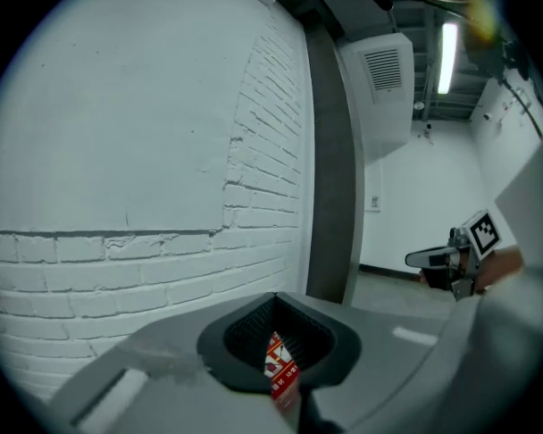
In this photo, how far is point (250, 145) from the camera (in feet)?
1.309

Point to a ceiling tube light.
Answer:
[446, 55]

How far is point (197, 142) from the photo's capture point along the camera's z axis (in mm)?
278

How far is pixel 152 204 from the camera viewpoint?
0.221 metres

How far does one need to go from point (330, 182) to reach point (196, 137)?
56.2 centimetres

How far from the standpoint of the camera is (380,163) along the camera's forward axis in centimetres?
219.5

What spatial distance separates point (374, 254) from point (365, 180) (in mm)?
1482

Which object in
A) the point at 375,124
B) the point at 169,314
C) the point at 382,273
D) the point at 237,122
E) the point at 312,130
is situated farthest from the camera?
the point at 382,273

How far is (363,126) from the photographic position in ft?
6.461

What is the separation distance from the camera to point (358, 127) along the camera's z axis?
27.01 inches

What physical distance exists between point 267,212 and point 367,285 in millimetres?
2396

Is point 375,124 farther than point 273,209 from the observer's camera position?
Yes

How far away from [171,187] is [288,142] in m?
0.480

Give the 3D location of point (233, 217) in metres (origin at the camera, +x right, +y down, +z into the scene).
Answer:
(-0.108, 0.001, 0.373)

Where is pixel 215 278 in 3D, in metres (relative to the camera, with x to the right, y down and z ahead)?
(-0.154, 0.169, 0.336)

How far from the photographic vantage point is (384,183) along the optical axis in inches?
85.06

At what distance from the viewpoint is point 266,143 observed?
1.467 feet

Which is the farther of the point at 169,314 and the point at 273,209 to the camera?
the point at 273,209
